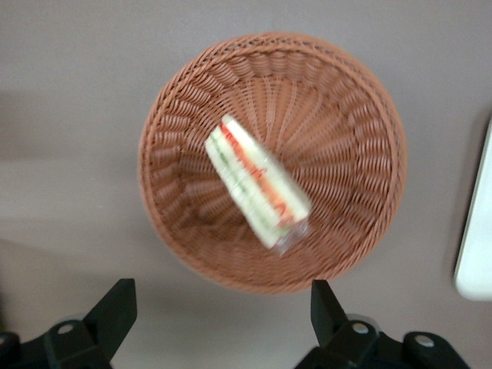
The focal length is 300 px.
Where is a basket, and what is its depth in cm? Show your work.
Position in the image: (308, 100)
Edges: (139, 162), (405, 162)
Size in the image = 405 - 139 = 266 px
Actual size ≈ 28.7 cm
Depth = focal length * actual size / size in the image = 300 * 28.7 / 266 = 32.4 cm
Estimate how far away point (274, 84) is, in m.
0.34
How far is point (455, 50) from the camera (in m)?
0.34
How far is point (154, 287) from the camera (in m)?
0.43
